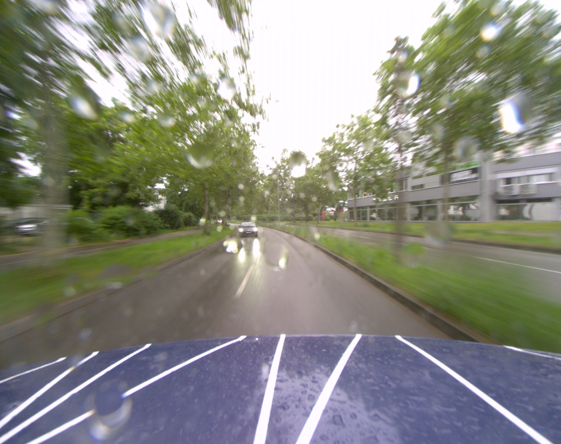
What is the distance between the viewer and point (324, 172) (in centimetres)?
3056

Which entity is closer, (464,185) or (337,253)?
(337,253)

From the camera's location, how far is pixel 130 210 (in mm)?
21026

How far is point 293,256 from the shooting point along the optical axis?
10078 mm

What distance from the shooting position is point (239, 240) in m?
19.0

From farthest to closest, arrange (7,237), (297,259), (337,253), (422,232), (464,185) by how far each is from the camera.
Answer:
1. (464,185)
2. (422,232)
3. (7,237)
4. (297,259)
5. (337,253)

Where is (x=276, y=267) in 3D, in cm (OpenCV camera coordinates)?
(-15, 159, 793)

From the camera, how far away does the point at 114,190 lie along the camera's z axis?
24069 millimetres

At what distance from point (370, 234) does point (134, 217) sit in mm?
21461

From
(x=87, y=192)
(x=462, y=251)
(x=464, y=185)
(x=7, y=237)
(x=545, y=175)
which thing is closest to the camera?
(x=462, y=251)

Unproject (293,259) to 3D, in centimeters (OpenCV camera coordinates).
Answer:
(56, 157, 937)

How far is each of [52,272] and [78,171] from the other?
643cm

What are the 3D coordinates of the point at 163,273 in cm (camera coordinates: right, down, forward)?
(-401, 177, 776)

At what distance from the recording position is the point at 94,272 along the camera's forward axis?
731 cm

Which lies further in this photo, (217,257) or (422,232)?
(422,232)

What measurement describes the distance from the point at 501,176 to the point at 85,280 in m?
42.7

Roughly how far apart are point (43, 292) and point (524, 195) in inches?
1697

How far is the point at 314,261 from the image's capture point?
886 cm

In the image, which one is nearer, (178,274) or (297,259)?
(178,274)

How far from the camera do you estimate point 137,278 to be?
6.55 m

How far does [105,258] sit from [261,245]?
8042 mm

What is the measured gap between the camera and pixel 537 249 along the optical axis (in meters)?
8.75

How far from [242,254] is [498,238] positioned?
12.9 metres
